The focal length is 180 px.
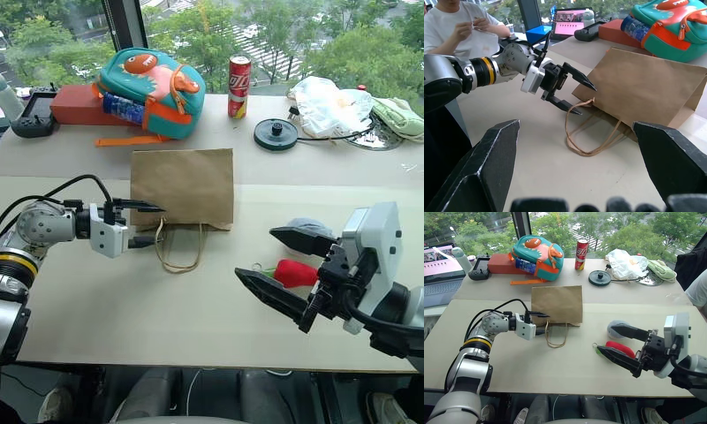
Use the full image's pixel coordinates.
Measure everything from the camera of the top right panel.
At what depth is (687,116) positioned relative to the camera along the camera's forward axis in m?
0.320

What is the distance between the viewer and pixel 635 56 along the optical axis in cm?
35.3

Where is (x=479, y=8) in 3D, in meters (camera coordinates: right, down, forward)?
(-0.544, -0.644, 1.113)

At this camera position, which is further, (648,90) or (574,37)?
(574,37)

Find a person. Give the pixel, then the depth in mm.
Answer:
[464, 31], 881 mm

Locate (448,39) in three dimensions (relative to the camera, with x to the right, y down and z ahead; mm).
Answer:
(-616, -361, 916)

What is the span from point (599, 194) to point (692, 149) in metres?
0.212

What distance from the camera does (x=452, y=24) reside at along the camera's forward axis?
3.378 ft

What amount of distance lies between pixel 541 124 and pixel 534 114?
1.70 inches

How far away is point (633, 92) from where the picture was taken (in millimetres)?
314

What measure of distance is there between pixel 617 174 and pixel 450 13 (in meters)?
1.249

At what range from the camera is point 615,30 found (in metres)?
0.620

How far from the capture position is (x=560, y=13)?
44.52 inches

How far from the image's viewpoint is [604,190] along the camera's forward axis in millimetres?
251

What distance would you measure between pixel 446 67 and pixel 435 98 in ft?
0.167

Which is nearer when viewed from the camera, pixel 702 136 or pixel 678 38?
pixel 702 136

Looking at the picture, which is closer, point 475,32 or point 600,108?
point 600,108

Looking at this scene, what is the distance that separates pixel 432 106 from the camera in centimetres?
26.0
